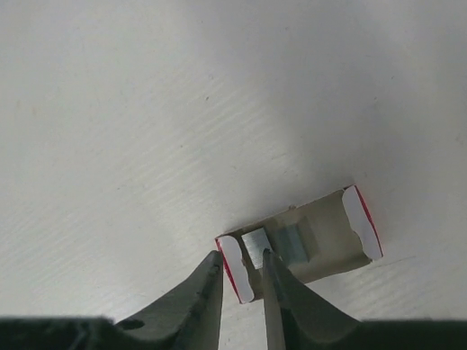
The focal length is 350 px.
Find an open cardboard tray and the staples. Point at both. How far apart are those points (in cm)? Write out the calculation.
Open cardboard tray: at (331, 234), depth ≈ 17.6 cm
Staples: at (256, 243), depth ≈ 18.4 cm
Offset in the image plane ≈ 3.8 cm
Depth offset = 18.4 - 17.6 = 0.8 cm
Distance = √(offset in the image plane² + depth offset²) = √(3.8² + 0.8²) = 3.9 cm
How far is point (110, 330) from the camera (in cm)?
3.5
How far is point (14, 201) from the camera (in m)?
0.21
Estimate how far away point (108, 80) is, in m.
0.19
